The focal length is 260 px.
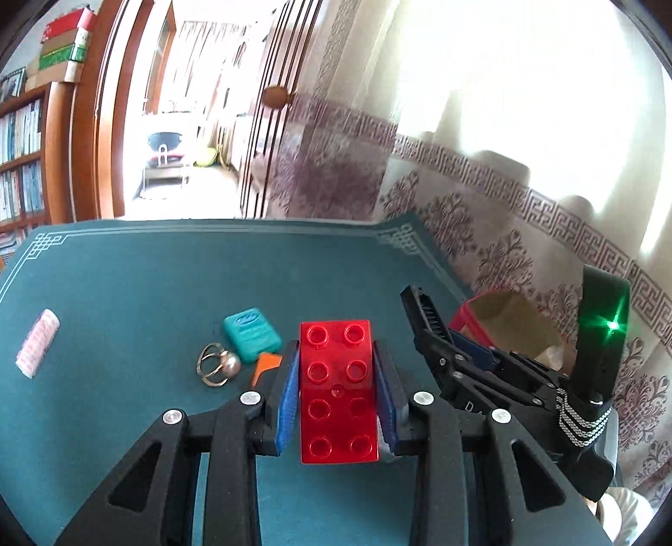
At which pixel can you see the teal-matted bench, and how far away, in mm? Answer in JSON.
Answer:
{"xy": [124, 286], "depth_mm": 229}

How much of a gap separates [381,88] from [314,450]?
19.82 inches

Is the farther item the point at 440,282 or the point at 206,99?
the point at 206,99

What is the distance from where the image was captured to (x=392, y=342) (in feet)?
0.925

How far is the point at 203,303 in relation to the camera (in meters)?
0.252

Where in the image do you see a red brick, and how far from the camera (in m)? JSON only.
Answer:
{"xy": [338, 389], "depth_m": 0.102}

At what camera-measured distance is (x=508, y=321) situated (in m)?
0.373

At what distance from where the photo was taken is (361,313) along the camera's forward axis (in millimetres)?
309

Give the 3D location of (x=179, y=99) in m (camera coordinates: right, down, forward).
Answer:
(-2.494, -2.810, 2.992)

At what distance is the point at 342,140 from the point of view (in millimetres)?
419

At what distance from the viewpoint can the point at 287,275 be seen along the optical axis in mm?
330

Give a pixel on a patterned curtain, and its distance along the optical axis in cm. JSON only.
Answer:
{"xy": [488, 200], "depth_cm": 38.9}

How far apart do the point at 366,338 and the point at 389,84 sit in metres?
0.464

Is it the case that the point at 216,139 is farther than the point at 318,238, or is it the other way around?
the point at 216,139

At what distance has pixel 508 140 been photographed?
1.069 ft

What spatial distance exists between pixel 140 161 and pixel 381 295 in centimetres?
306.4

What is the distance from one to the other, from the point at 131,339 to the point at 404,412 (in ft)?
0.793

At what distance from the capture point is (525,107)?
10.91 inches

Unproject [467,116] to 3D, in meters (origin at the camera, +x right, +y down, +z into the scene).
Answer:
(0.233, -0.278, 0.364)

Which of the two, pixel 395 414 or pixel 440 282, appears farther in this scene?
pixel 440 282
